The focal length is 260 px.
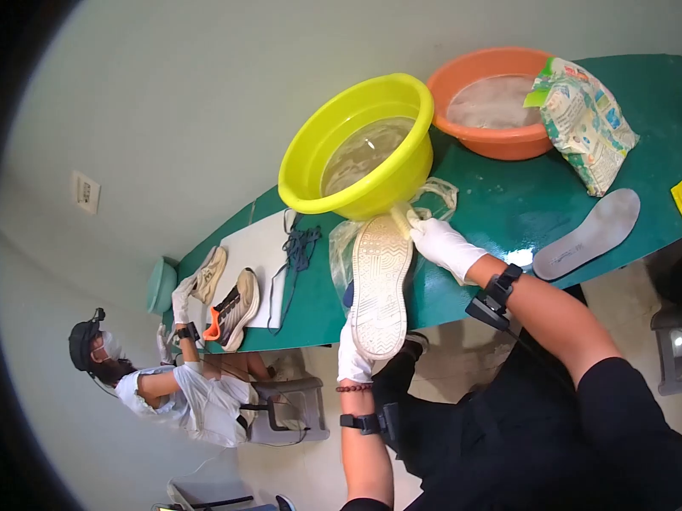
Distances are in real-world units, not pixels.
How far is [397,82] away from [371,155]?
0.197 metres

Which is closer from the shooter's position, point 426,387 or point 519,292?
point 519,292

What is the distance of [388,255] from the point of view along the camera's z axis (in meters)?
0.455

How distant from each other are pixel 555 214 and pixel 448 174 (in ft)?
0.801

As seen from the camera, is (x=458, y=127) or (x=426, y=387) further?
(x=426, y=387)

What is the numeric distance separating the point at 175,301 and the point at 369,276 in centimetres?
78.4

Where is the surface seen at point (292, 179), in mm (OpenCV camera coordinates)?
(-124, -185, 622)

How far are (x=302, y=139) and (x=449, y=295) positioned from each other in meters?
0.510

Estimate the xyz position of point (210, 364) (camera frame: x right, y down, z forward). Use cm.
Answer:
(-66.3, 52.0, 108.5)

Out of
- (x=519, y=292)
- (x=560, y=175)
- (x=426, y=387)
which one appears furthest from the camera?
(x=426, y=387)

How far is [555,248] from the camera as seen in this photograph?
322 mm

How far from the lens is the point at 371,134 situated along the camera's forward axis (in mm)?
634

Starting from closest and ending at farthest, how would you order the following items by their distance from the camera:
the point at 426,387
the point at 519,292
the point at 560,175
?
the point at 519,292 < the point at 560,175 < the point at 426,387

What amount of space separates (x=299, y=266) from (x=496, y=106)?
2.023 feet

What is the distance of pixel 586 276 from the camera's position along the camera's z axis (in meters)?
0.279

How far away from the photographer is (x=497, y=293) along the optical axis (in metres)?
0.300

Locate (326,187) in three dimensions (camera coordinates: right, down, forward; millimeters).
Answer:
(-40, -173, 654)

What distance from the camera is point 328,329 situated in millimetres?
581

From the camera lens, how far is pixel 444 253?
0.373 metres

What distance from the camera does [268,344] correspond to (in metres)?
0.678

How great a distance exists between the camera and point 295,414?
56.83 inches

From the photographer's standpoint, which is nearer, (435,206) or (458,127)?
(458,127)

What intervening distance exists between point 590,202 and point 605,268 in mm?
126
